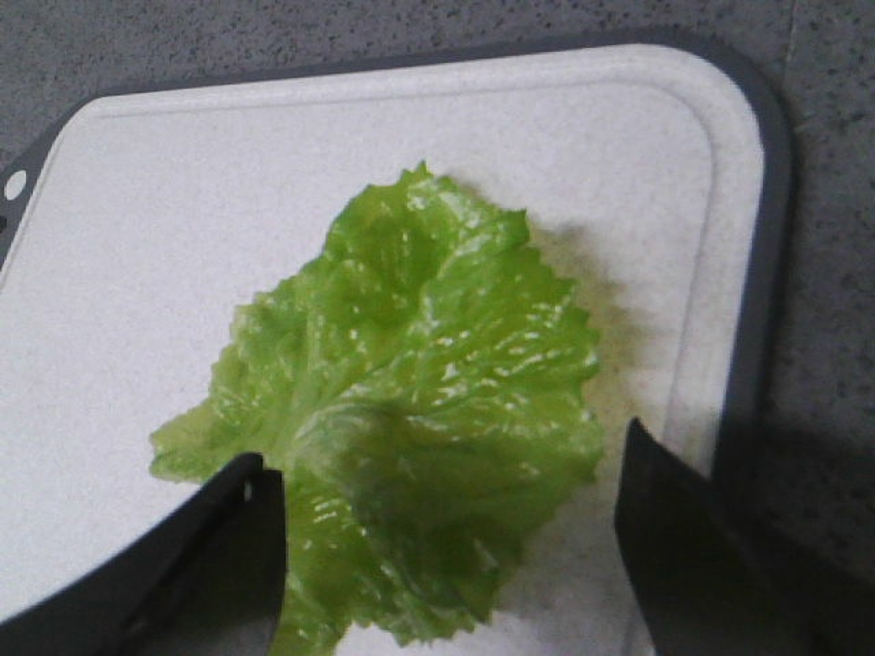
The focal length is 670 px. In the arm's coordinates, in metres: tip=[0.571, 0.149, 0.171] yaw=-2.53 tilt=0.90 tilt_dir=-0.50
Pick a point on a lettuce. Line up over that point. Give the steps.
Lettuce: pixel (410, 397)
Going straight down, the gripper lands at: (505, 512)
Gap right in the image ≈ -0.016 m
Gap up in the image ≈ 0.024 m
Image right, in the arm's axes = (cos(yaw), sin(yaw)) = (cos(-2.53), sin(-2.53)) = (-0.819, -0.574)
Image up, in the arm's axes = (-sin(yaw), cos(yaw)) = (0.574, -0.819)
Move = gap right * image right + gap up * image up = -0.016 * (-0.819, -0.574) + 0.024 * (0.574, -0.819) = (0.027, -0.010) m
Goal = tip + move = (0.571, 0.149) + (0.027, -0.010) = (0.598, 0.139) m
Length of the move = sqrt(0.027^2 + (-0.010)^2) = 0.029 m
Lined up before moving (within 0.02 m)? 0.029 >= 0.02, so no
